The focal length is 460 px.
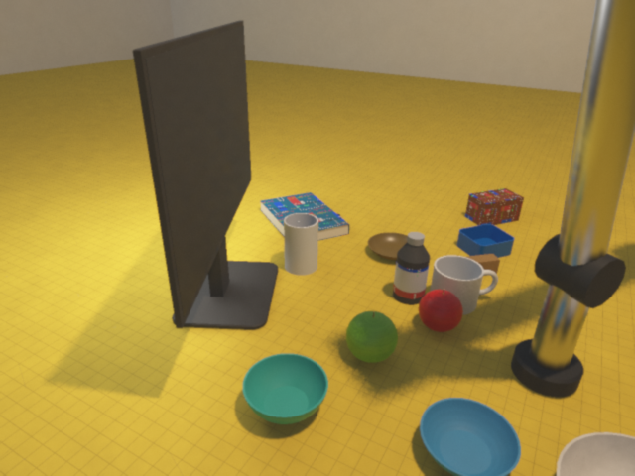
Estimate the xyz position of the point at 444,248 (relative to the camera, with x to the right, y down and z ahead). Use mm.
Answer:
(297, 24, 1080)

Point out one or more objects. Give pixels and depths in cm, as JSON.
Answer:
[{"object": "monitor", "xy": [202, 175], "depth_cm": 67.0}, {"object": "tray", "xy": [485, 237], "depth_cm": 112.4}, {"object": "bowl", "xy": [387, 244], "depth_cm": 108.2}]

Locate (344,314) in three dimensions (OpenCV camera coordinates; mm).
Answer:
(50, 141, 850)

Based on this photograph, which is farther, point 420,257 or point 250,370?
point 420,257

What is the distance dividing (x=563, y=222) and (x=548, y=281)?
0.306 feet

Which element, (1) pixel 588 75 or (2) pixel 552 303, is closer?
(1) pixel 588 75

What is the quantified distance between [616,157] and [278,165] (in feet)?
3.846

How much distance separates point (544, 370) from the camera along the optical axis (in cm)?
68.3

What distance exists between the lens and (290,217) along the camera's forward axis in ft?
3.172

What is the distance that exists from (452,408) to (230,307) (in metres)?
0.417

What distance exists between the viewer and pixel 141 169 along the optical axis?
1520 millimetres

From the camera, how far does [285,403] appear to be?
65.9cm

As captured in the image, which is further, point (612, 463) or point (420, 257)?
point (420, 257)

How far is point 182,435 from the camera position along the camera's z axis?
613 millimetres

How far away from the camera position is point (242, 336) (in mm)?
791

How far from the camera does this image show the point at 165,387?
2.254ft

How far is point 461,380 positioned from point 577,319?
0.615ft

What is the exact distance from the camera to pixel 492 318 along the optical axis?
84.7 cm
